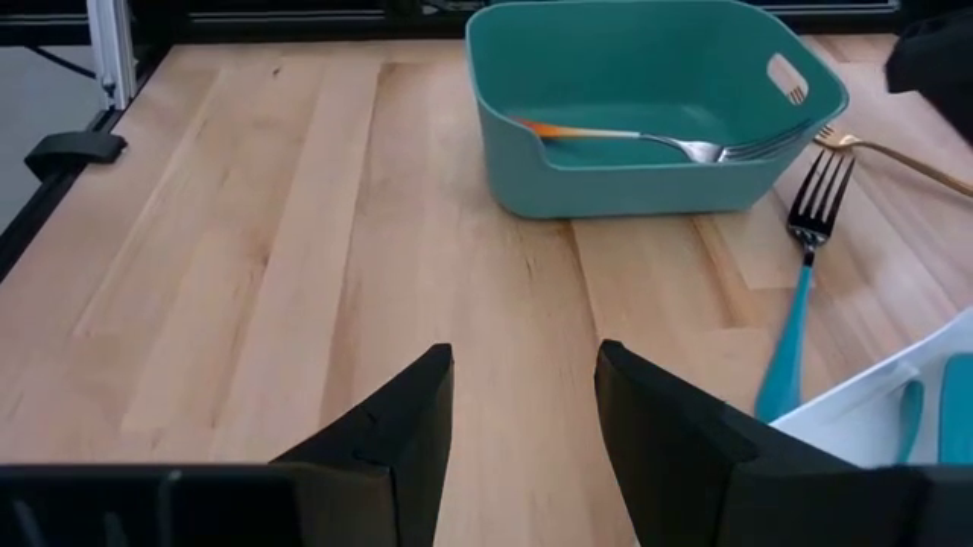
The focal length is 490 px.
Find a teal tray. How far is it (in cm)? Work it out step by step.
Pixel: (654, 180)
Edges: (477, 112), (849, 98)
Apparent size = √((849 - 477)² + (112 - 98)²) = 372 px
Actual size ≈ 20.6 cm
Depth = focal length · actual size / apparent size = 490 · 20.6 / 372 = 27.1 cm
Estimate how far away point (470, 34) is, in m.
0.315
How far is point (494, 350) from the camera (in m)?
0.252
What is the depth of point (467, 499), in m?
0.206
